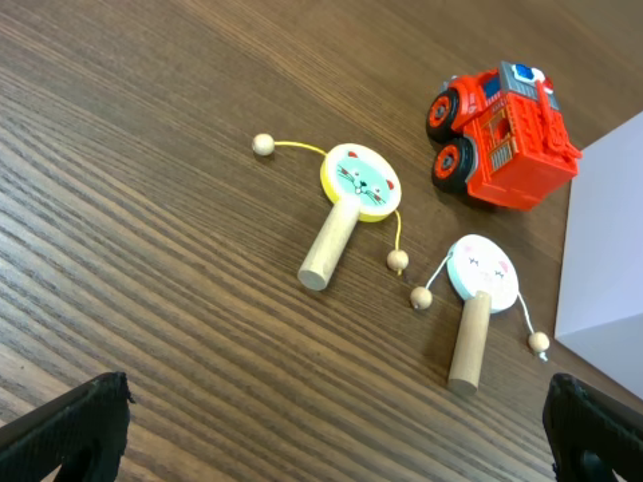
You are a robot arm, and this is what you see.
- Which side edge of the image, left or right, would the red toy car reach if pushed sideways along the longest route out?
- left
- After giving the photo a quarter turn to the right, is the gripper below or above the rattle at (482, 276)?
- above
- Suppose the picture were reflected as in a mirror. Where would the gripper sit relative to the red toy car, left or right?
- right
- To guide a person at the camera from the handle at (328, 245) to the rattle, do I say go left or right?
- right
